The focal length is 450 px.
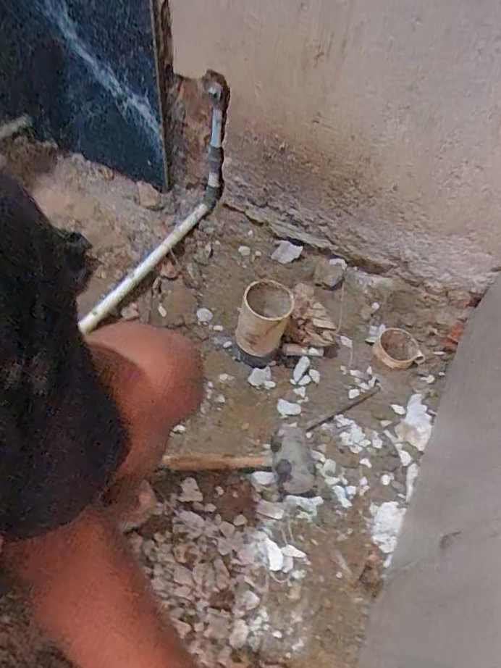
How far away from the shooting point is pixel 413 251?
101.1 cm

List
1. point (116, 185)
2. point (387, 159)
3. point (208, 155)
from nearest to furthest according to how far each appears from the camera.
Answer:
1. point (387, 159)
2. point (208, 155)
3. point (116, 185)

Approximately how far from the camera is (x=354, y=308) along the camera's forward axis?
108.3 cm

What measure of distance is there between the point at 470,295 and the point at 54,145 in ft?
3.760

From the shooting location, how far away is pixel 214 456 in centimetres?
77.3

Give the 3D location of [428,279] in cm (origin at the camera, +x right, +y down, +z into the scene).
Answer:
(41.1, -12.6, 104.1)

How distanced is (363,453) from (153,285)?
1.983 feet

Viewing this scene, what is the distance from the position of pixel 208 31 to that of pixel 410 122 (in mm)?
448

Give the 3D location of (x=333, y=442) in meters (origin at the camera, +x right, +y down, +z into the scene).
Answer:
(0.158, 0.206, 0.856)

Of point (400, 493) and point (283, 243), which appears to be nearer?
point (400, 493)

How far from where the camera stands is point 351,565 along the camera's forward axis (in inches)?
27.90

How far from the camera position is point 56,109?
1190 mm

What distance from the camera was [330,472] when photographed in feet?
2.679

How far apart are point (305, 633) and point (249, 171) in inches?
37.19

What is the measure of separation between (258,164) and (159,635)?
0.962 meters

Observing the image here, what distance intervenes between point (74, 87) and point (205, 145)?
1.188ft

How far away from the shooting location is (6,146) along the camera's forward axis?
1243 mm

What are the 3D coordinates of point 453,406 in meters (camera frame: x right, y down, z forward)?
(0.400, 0.142, 0.887)

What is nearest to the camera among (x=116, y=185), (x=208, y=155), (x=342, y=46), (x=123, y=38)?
(x=342, y=46)

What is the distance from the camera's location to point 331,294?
109.0cm

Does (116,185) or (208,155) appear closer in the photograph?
(208,155)

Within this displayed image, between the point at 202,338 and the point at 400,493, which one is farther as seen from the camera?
the point at 202,338

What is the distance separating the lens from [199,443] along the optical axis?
81.4 centimetres
